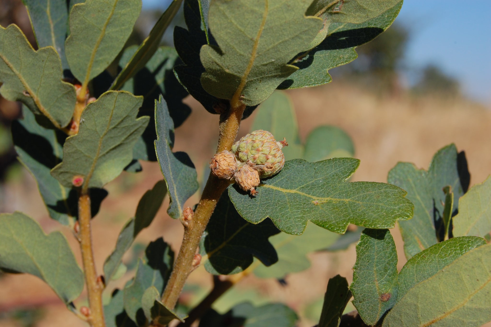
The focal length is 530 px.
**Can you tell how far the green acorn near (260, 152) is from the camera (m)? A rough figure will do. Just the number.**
0.15

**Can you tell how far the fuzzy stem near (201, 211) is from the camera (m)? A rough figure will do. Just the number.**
0.16

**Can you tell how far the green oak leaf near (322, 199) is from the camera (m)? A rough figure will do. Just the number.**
0.14

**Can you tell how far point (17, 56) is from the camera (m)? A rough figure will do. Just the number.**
0.16

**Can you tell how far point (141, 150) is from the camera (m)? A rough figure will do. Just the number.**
0.20

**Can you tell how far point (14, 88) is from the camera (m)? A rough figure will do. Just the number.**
0.17

